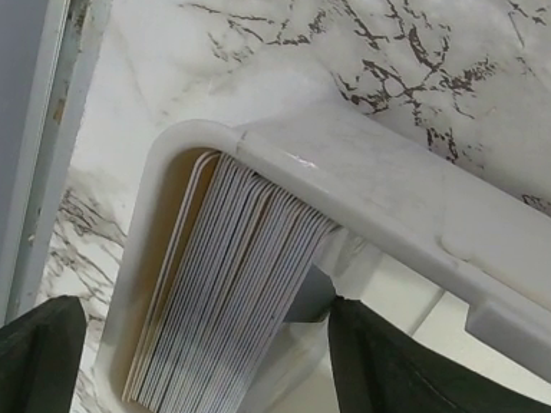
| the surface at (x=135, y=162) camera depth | 198 mm. |
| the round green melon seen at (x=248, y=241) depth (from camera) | No round green melon in view. |
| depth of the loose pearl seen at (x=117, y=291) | Loose pearl not found. |
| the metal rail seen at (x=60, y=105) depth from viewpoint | 230 mm. |
